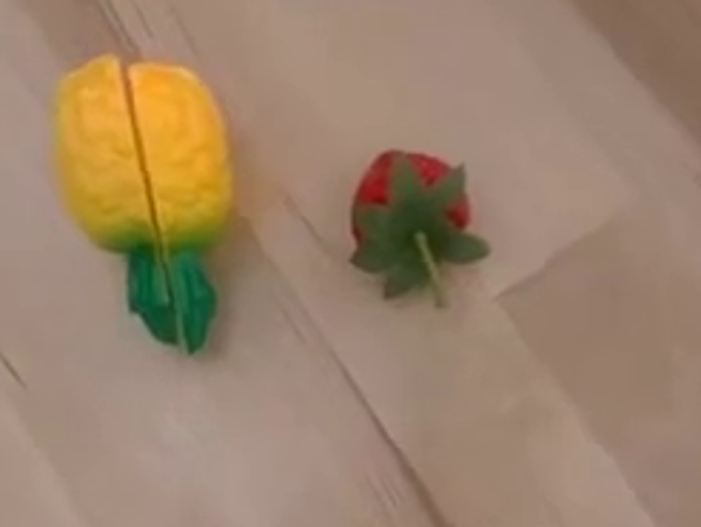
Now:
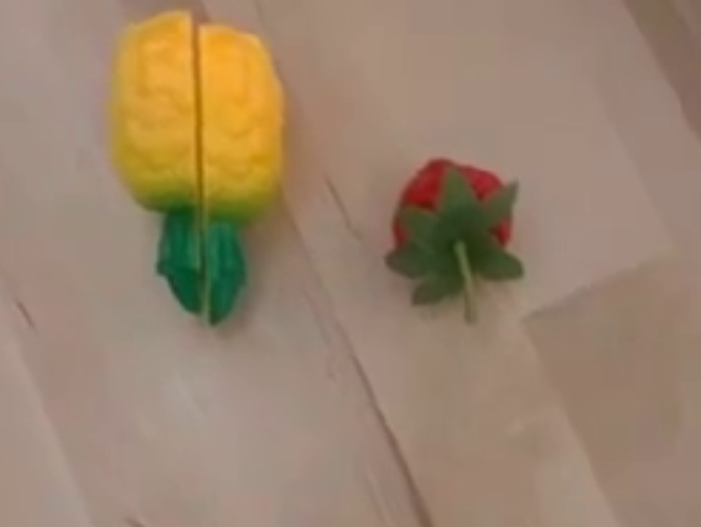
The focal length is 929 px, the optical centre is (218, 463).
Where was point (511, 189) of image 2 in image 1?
[459, 172]
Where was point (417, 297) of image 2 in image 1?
[387, 291]
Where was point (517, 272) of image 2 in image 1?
[482, 251]
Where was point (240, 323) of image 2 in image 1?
[218, 347]
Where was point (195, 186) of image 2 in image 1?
[150, 222]
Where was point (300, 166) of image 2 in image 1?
[253, 184]
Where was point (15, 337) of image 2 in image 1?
[6, 397]
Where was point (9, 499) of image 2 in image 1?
out of view
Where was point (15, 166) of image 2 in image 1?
out of view
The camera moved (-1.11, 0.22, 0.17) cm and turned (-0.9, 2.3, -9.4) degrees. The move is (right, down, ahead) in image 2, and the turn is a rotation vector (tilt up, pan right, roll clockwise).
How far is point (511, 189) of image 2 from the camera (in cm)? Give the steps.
Match in image 1: (459, 172)
Lens distortion: small
With the camera's turn undone = (459, 172) rotated by (0.9, -2.3, 9.4) degrees = (466, 199)
Shift in x = 466 − 511 = -45 px
Pixels from centre = 466 − 218 = 248 px
Depth = (focal length × move right − pixels from centre × move ahead) ÷ shift = (929 × (-1.11) − 248 × 0.17) ÷ (-45) = (-1031.19 − 42.16) ÷ (-45) = -1073.35 ÷ (-45) = 23.9 cm
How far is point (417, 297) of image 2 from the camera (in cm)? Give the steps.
Match in image 1: (387, 291)
Lens distortion: small
With the camera's turn undone = (387, 291) rotated by (0.9, -2.3, 9.4) degrees = (376, 304)
Shift in x = 376 − 417 = -41 px
Pixels from centre = 376 − 218 = 158 px
Depth = (focal length × move right − pixels from centre × move ahead) ÷ shift = (929 × (-1.11) − 158 × 0.17) ÷ (-41) = (-1031.19 − 26.86) ÷ (-41) = -1058.05 ÷ (-41) = 25.8 cm
